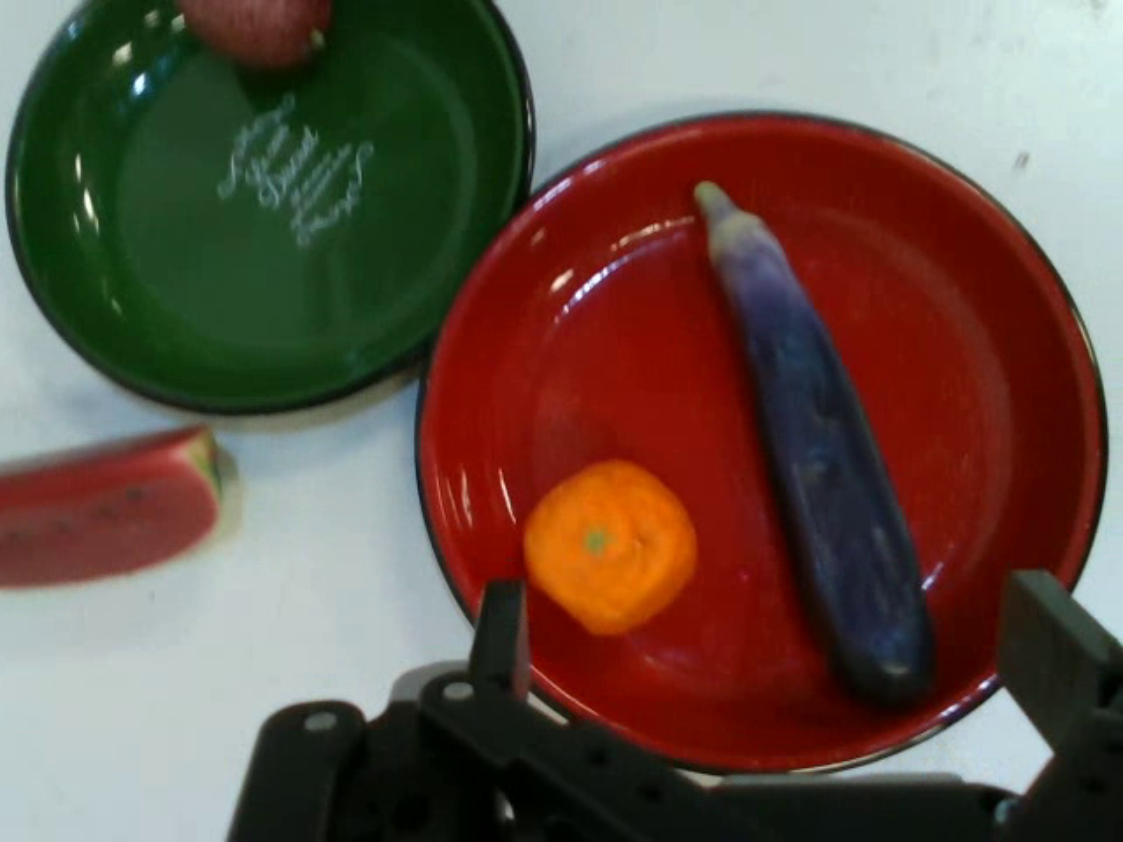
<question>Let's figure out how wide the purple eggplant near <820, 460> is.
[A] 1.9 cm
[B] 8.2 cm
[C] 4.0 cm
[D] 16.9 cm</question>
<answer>[C] 4.0 cm</answer>
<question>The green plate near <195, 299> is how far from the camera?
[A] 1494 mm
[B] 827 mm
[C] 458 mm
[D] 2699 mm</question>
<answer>[C] 458 mm</answer>
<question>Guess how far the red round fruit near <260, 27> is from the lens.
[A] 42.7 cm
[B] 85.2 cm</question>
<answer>[A] 42.7 cm</answer>
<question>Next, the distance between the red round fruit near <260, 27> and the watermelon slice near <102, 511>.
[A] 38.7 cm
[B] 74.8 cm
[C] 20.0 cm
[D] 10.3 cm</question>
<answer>[C] 20.0 cm</answer>
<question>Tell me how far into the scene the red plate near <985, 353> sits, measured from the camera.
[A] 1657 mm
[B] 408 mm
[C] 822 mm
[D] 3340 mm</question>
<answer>[B] 408 mm</answer>
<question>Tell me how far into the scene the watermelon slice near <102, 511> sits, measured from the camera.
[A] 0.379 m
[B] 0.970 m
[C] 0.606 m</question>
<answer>[A] 0.379 m</answer>
